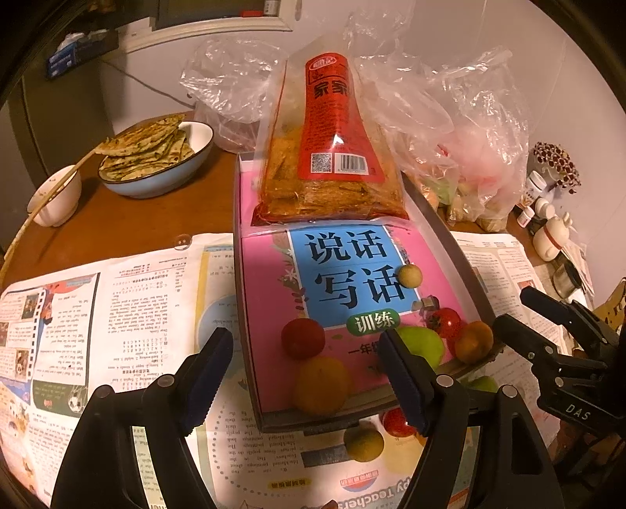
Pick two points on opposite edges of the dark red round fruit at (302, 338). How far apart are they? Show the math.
True size ~ 3.0 cm
Edge pixels: (281, 338), (324, 338)
Size in pixels = 324 - 281 = 43 px
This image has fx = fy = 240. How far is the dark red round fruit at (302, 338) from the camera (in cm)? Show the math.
Distance from the camera = focal length * true size / size in pixels = 240 * 3.0 / 43 = 16.7 cm
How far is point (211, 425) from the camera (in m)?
0.139
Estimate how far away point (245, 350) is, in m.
0.145
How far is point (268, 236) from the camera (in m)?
0.239
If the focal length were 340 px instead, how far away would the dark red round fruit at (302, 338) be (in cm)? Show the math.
Distance from the camera = focal length * true size / size in pixels = 340 * 3.0 / 43 = 23.7 cm
